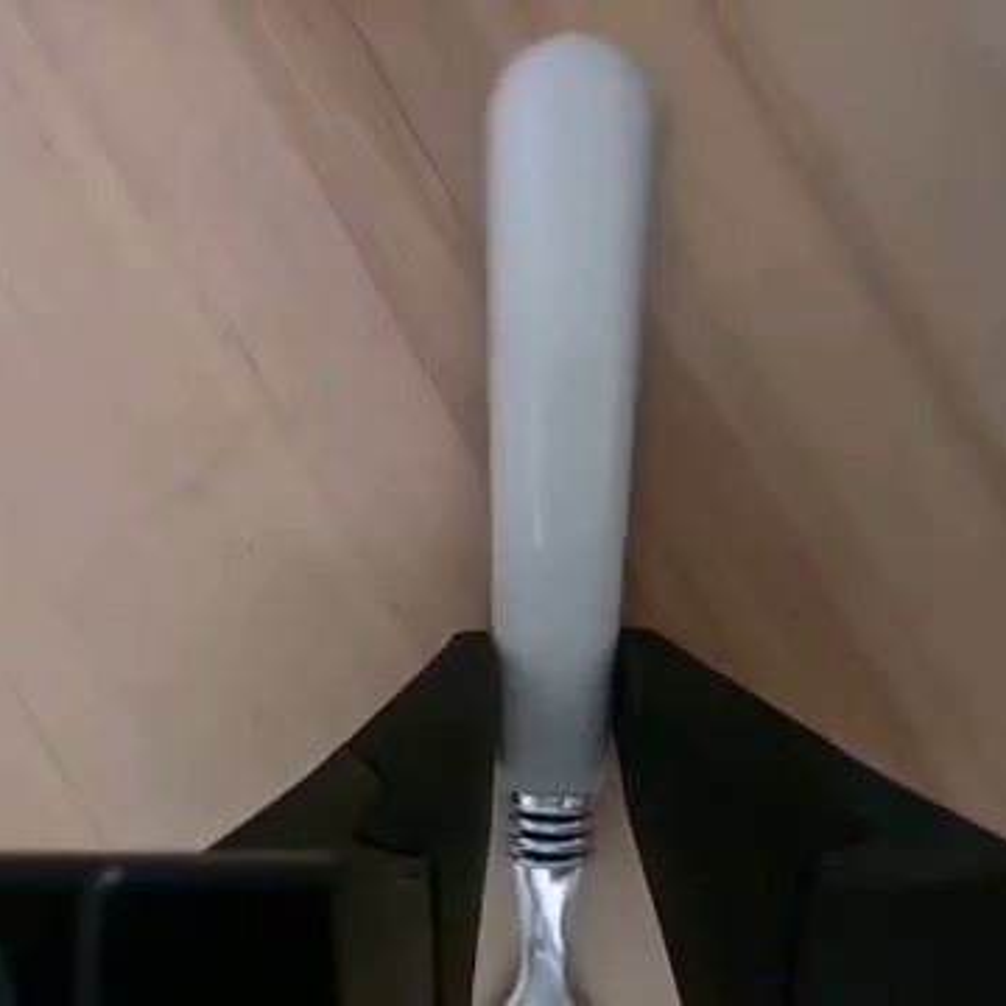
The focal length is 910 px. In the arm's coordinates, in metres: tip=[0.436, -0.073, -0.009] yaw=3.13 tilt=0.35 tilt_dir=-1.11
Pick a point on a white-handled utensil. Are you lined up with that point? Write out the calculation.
White-handled utensil: pixel (568, 336)
Going straight down, the gripper lands at: (564, 659)
Error right in the image ≈ 0.002 m
Error up in the image ≈ 0.036 m
Image right, in the arm's axes = (cos(yaw), sin(yaw)) = (cos(3.13), sin(3.13)) = (-1.000, 0.012)
Image up, in the arm's axes = (-sin(yaw), cos(yaw)) = (-0.012, -1.000)
Move = error right * image right + error up * image up = 0.002 * (-1.000, 0.012) + 0.036 * (-0.012, -1.000) = (-0.002, -0.036) m
Goal = tip + move = (0.436, -0.073) + (-0.002, -0.036) = (0.434, -0.109) m
Length of the move = sqrt((-0.002)^2 + (-0.036)^2) = 0.036 m
Lined up (within 0.02 m)? 0.036 >= 0.02, so no
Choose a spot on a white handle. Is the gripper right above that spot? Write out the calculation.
White handle: pixel (557, 733)
Going straight down, the gripper lands at: (564, 659)
Error right in the image ≈ 0.000 m
Error up in the image ≈ -0.006 m
Image right, in the arm's axes = (cos(yaw), sin(yaw)) = (cos(3.13), sin(3.13)) = (-1.000, 0.012)
Image up, in the arm's axes = (-sin(yaw), cos(yaw)) = (-0.012, -1.000)
Move = error right * image right + error up * image up = 0.000 * (-1.000, 0.012) + (-0.006) * (-0.012, -1.000) = (0.000, 0.006) m
Goal = tip + move = (0.436, -0.073) + (0.000, 0.006) = (0.436, -0.067) m
Length of the move = sqrt(0.000^2 + 0.006^2) = 0.006 m
Lined up (within 0.02 m)? 0.006 < 0.02, so yes
